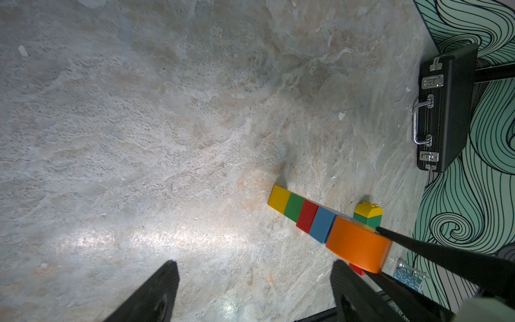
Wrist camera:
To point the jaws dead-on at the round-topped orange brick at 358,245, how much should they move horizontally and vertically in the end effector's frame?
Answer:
The alignment correction needed for the round-topped orange brick at 358,245 in the gripper's own frame is 0.094 metres to the right and 0.047 metres down.
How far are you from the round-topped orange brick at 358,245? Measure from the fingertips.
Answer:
The straight-line distance between the gripper tips and the round-topped orange brick at 358,245 is 0.117 metres.
